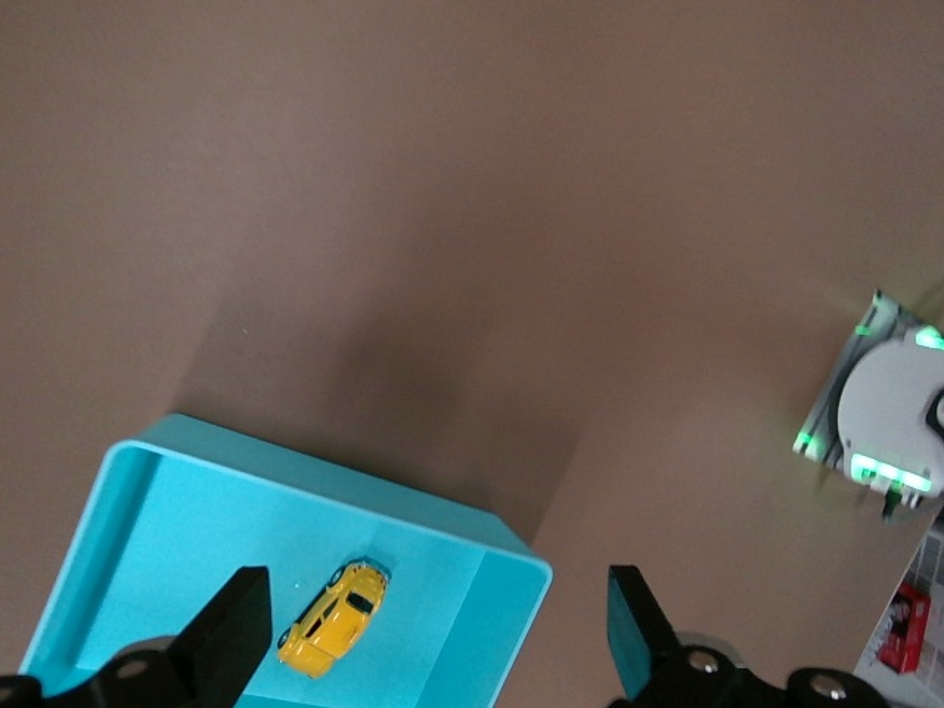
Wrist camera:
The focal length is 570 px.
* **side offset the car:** 105 mm to the left
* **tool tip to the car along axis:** 283 mm
